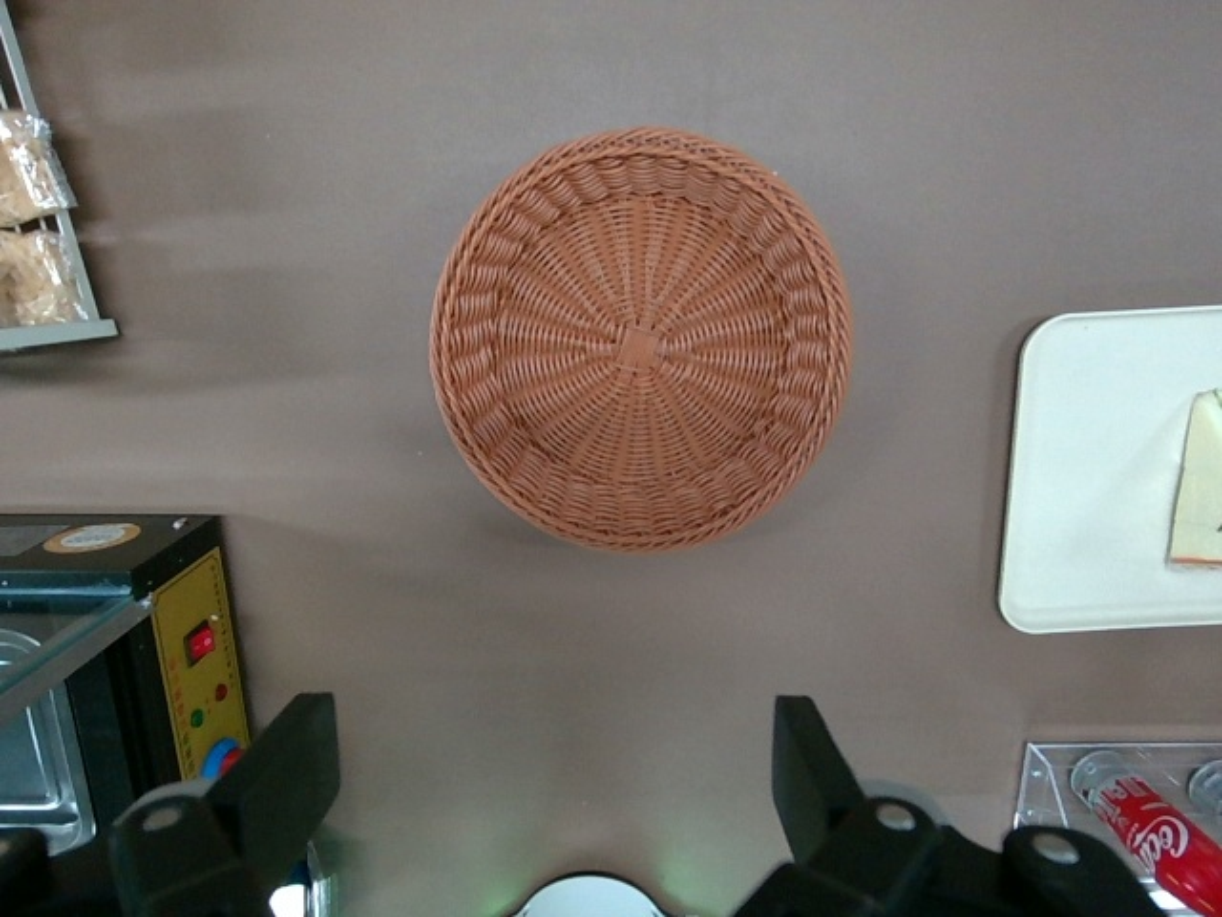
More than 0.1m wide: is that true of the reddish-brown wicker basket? Yes
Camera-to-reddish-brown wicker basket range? The camera sees the reddish-brown wicker basket at a depth of 0.559m.
